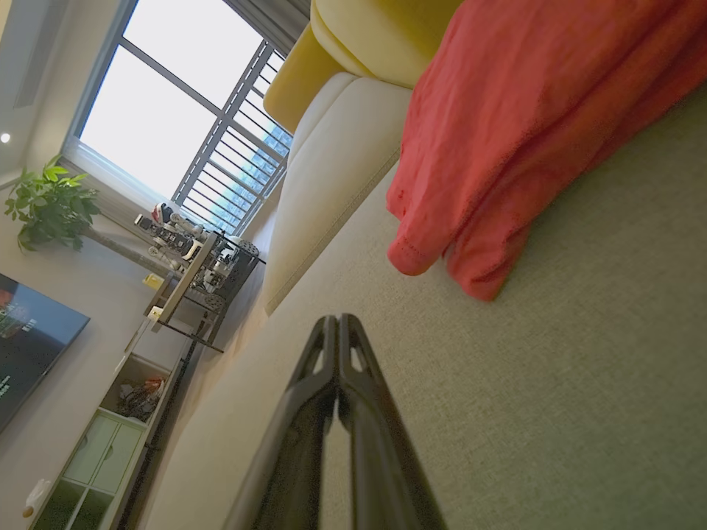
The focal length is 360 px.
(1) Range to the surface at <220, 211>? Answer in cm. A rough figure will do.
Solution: Depth: 429 cm.
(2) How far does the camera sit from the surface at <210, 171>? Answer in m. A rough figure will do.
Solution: About 4.06 m from the camera.
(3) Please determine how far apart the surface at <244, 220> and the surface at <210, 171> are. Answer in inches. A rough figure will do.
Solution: That's roughly 26 in.
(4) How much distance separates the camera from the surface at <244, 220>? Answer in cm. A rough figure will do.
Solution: Looks like 433 cm.
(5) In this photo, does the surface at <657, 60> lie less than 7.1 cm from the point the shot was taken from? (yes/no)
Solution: no
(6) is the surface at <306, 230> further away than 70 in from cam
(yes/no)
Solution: no
